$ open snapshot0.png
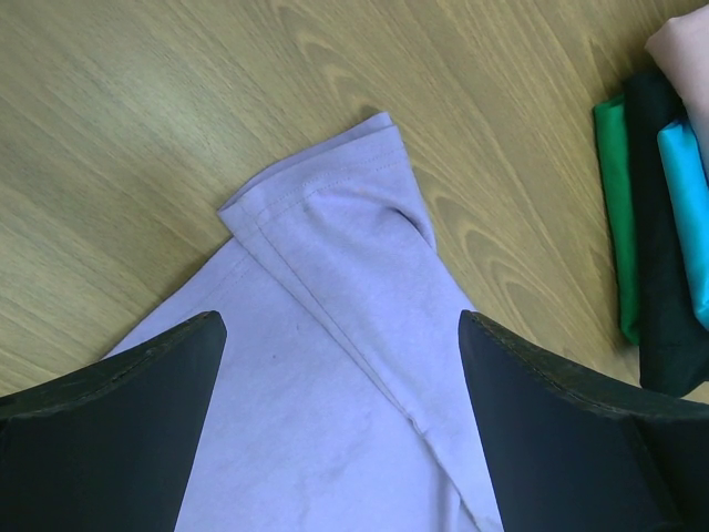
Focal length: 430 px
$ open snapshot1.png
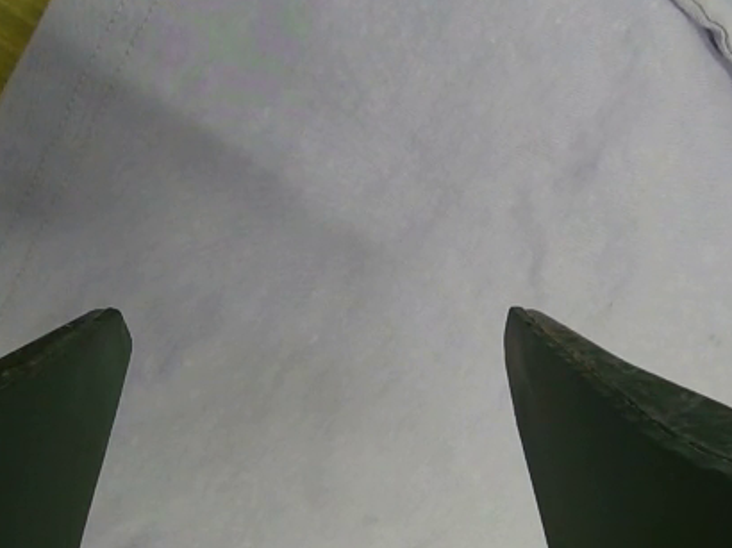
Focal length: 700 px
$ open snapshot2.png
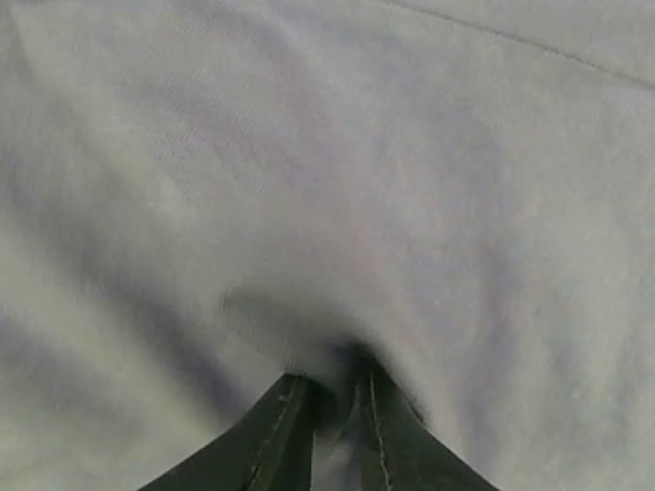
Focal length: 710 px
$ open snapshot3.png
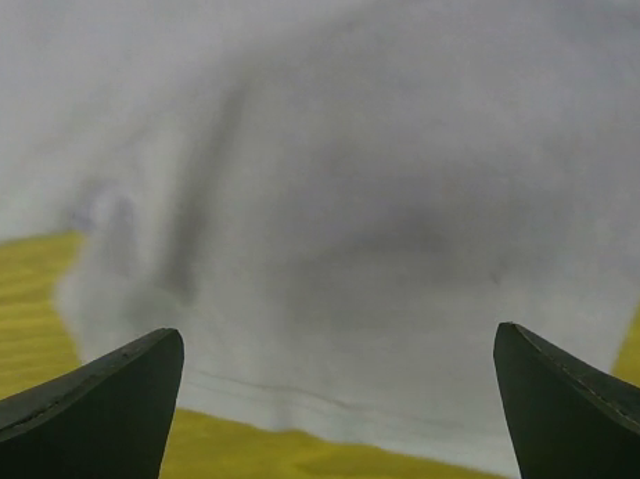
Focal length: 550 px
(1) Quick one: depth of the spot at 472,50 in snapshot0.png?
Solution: 10.8 in
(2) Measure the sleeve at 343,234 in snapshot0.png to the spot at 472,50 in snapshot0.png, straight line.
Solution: 5.7 in
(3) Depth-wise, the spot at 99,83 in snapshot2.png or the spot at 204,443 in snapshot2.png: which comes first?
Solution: the spot at 99,83 in snapshot2.png
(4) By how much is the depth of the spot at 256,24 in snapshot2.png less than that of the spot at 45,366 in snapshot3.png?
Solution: 3.5 in
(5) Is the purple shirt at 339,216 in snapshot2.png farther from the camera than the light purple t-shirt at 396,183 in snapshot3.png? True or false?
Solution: false
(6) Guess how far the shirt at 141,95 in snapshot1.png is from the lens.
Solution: 6.7 in
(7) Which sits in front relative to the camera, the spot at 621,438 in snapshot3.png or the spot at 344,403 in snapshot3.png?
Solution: the spot at 621,438 in snapshot3.png
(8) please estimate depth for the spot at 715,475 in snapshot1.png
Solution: 2.8 in
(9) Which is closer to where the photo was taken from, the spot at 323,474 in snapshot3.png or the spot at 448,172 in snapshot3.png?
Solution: the spot at 448,172 in snapshot3.png
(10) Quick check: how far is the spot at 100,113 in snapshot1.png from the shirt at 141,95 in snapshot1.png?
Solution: 0.4 in
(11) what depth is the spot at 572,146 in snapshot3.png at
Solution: 6.3 in
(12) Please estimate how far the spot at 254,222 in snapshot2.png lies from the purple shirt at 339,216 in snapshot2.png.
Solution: 0.7 in
